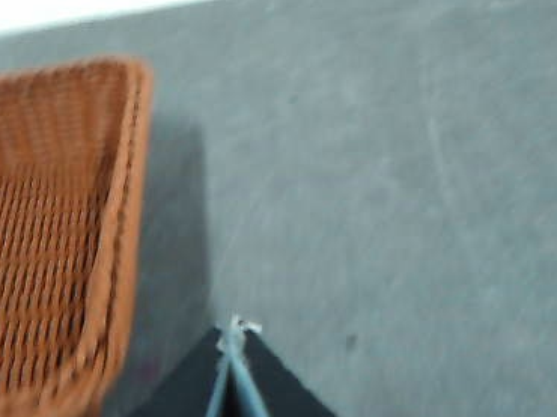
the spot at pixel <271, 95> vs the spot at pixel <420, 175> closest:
the spot at pixel <420, 175>
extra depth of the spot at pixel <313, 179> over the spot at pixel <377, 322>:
105 millimeters
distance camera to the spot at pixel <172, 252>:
366 millimeters
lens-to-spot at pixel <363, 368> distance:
283 millimeters
